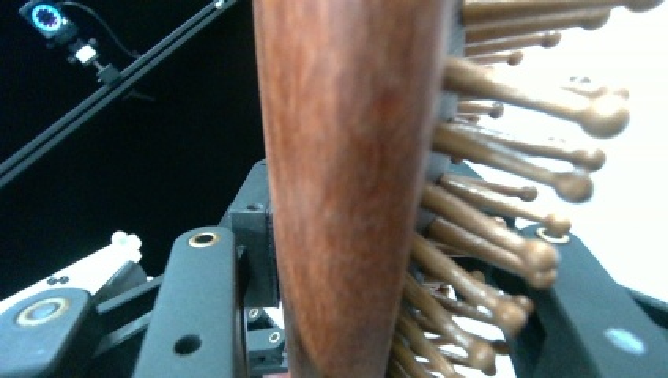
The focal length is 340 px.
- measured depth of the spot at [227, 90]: 1099 mm
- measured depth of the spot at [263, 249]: 83 mm
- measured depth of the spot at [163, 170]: 1072 mm
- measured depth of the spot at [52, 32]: 846 mm
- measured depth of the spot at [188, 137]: 1080 mm
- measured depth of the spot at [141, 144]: 1022 mm
